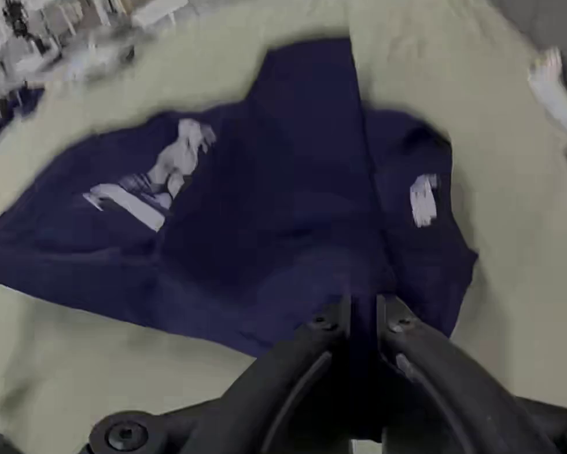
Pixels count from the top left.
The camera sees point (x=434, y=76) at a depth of 15.4 inches.
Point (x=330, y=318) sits 3.9 inches from the camera.
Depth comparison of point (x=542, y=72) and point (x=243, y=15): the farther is point (x=243, y=15).
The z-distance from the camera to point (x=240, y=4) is 31.9 inches.
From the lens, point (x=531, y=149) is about 10.9 inches away.
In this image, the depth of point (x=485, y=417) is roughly 2.0 inches.
